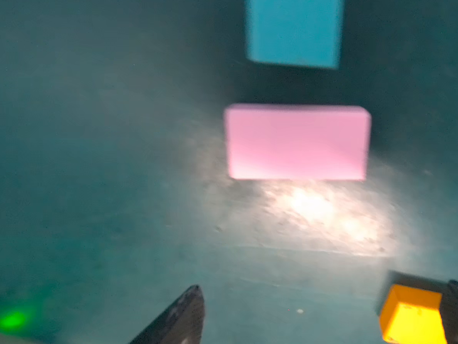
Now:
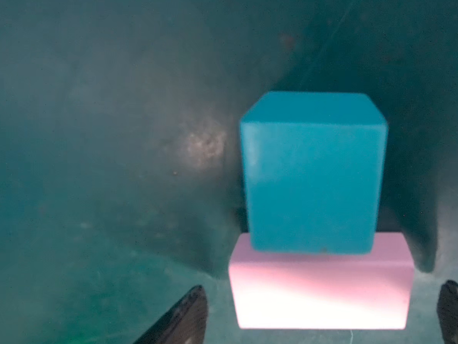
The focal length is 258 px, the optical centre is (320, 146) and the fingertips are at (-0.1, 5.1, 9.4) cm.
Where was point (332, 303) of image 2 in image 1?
[307, 150]
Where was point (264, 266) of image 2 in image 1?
[254, 113]
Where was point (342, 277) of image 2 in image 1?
[315, 126]
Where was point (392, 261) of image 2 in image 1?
[353, 114]
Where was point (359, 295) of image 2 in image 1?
[327, 144]
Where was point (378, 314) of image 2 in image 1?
[342, 163]
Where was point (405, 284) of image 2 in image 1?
[362, 133]
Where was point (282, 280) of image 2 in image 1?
[268, 126]
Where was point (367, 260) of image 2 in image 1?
[334, 112]
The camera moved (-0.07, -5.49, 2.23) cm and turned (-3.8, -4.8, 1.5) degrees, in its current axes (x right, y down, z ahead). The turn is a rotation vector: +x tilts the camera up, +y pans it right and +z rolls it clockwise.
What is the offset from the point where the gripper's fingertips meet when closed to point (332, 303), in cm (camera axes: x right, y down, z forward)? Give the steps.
In image 1: (307, 150)
Lens distortion: small
Corrected for the turn = (307, 150) rotated by (3.8, 4.8, -1.5) degrees = (329, 133)
Shift in y = 133 - 303 = -170 px
Pixels from centre = 133 - 146 = -13 px
Depth = (focal length * move down - pixels from centre * move ahead) / shift = (258 * (-5.49) - (-13) * 2.23) / (-170) = (-1416.42 - (-28.99)) / (-170) = -1387.43 / (-170) = 8.2 cm
Right of the camera ~ 0.4 cm
Down from the camera ~ 4.6 cm
From the fingertips = (right, down, depth) - fingertips = (0.4, 4.6, 8.2) - (-0.1, 5.1, 9.4) = (0.5, -0.5, -1.2) cm
Between the fingers? maybe
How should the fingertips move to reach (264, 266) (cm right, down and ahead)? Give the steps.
In image 1: (254, 113)
Lens distortion: small
Corrected for the turn = (254, 113) rotated by (3.8, 4.8, -1.5) degrees = (275, 98)
Shift in y = 98 - 266 = -168 px
Pixels from centre = 98 - 146 = -48 px
Depth = (focal length * move down - pixels from centre * move ahead) / shift = (258 * (-5.49) - (-48) * 2.23) / (-168) = (-1416.42 - (-107.04)) / (-168) = -1309.38 / (-168) = 7.8 cm
Right of the camera ~ -1.7 cm
Down from the camera ~ 3.4 cm
From the fingertips = (right, down, depth) - fingertips = (-1.7, 3.4, 7.8) - (-0.1, 5.1, 9.4) = (-1.6, -1.7, -1.6) cm
Between the fingers? no
